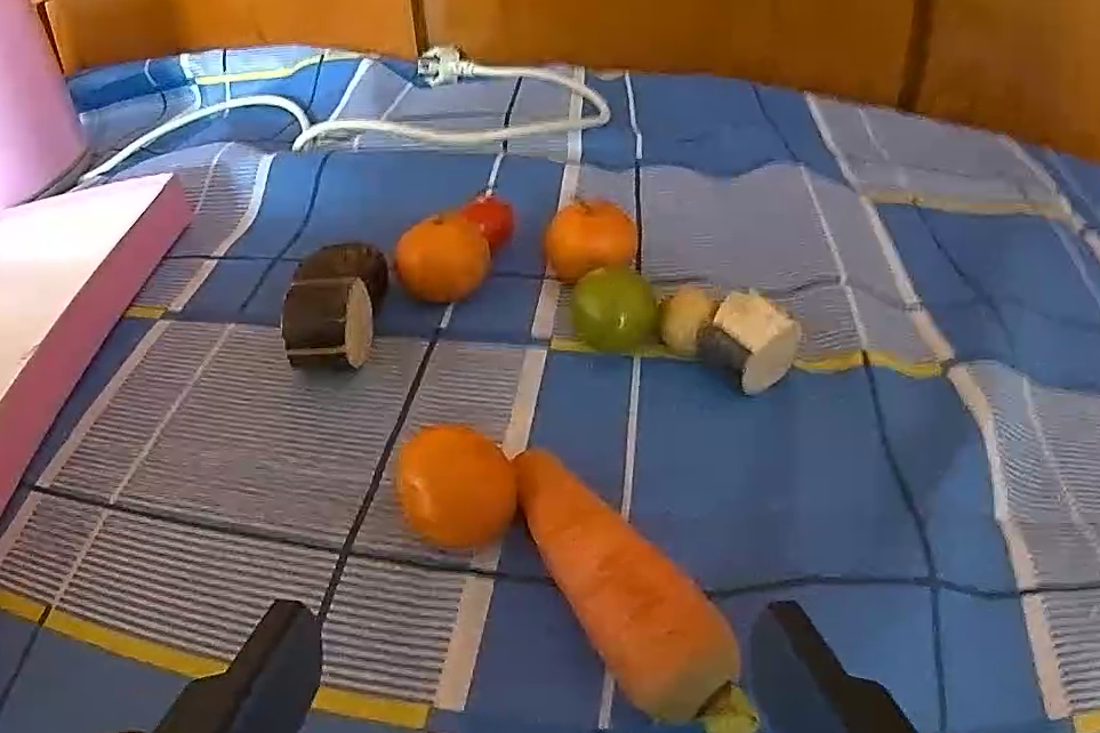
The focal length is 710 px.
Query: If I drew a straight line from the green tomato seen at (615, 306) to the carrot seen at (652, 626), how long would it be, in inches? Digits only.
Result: 5.2
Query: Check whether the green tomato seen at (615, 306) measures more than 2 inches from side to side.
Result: no
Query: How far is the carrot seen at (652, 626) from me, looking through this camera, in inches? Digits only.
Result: 6.0
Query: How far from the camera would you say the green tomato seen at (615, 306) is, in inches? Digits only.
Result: 9.9
